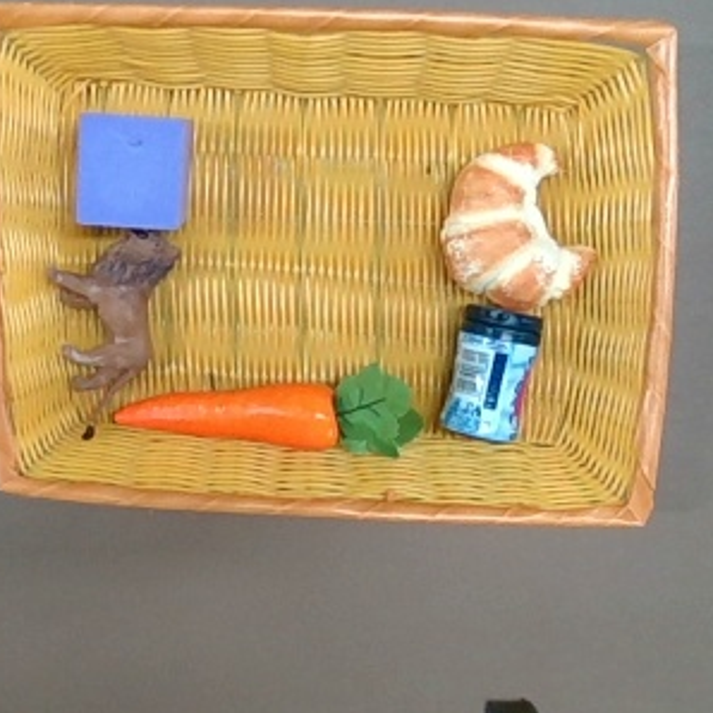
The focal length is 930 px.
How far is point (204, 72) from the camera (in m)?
0.550
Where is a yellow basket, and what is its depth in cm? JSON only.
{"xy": [338, 123], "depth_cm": 57.0}
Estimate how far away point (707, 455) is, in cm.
59.5
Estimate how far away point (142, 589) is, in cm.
62.3
